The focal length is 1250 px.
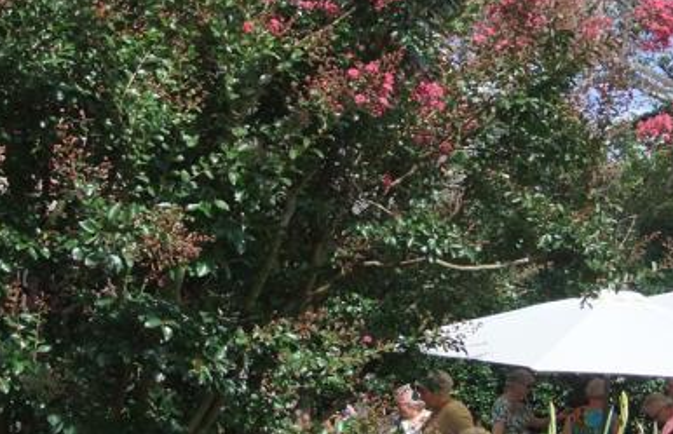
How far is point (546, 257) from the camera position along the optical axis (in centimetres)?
560

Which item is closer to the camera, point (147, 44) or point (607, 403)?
point (147, 44)

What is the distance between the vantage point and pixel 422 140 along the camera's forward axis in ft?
16.2

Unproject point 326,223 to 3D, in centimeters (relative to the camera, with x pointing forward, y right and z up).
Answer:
(506, -4, -3)

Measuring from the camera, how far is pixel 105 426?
4.58 metres

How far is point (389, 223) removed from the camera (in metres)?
4.85

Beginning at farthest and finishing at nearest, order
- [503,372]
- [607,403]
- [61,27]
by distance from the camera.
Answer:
[503,372] → [607,403] → [61,27]

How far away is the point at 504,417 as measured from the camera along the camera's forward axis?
10945mm

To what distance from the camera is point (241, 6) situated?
4.63m

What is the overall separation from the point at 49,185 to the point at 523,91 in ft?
6.23

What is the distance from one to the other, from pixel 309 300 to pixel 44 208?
112 cm

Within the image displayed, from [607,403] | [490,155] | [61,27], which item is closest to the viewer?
[61,27]

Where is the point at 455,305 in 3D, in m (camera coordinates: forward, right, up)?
(5.73, 0.55, -0.41)

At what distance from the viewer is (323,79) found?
4.63 m

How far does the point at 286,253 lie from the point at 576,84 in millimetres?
1428

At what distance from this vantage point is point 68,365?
4.56 metres

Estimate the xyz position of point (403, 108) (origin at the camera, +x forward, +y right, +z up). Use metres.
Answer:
(4.76, 0.26, 0.41)

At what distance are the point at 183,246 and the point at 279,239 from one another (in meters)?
0.69

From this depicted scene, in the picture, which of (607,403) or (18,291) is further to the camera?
(607,403)

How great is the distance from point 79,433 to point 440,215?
1.69m

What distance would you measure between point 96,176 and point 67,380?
0.75 m

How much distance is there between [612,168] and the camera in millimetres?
5545
